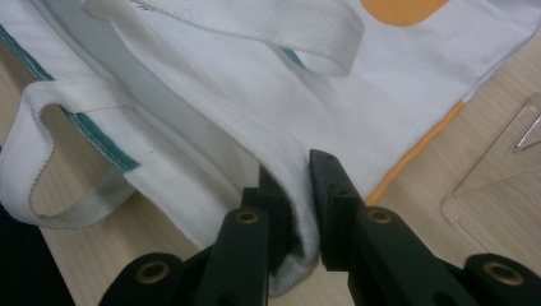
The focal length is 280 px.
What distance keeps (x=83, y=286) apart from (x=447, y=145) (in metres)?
0.243

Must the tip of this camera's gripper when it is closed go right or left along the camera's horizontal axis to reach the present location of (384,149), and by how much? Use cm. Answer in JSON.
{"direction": "right", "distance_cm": 6.6}

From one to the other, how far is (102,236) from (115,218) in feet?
0.035

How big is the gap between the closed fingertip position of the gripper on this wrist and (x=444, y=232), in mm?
127

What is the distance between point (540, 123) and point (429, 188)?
0.127 metres

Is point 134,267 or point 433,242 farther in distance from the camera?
point 433,242

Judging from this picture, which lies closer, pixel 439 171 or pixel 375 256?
pixel 375 256

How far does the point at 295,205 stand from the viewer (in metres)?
0.082

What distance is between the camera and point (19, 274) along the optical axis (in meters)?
0.135

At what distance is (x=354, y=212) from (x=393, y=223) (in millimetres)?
11

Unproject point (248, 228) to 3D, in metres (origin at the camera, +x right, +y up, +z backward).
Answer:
(-0.005, -0.018, -0.066)

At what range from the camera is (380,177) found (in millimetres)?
174

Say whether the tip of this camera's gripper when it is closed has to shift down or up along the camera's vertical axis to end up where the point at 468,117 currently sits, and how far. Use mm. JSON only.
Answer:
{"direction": "up", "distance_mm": 34}

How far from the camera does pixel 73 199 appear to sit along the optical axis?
155 millimetres

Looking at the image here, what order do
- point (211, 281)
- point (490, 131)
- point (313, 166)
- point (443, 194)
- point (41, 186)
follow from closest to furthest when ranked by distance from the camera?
point (211, 281)
point (313, 166)
point (41, 186)
point (443, 194)
point (490, 131)

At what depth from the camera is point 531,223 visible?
18.5 cm

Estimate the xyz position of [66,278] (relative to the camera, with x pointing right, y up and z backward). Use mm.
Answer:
(-102, -63, -138)

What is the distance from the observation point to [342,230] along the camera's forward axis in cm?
7.5

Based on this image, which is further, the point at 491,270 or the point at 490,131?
the point at 490,131

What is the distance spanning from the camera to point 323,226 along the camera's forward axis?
7.7cm

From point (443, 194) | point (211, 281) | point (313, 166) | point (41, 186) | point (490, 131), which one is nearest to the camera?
point (211, 281)

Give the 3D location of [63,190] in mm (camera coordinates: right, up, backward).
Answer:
(-118, -22, -157)

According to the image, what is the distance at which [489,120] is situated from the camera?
0.712 feet

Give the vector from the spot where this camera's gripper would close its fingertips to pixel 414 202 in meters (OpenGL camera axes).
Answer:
(0.085, -0.026, -0.068)

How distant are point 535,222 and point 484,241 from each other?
0.045 meters

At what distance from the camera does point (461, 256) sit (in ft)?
0.555

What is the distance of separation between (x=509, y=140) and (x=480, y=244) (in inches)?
3.63
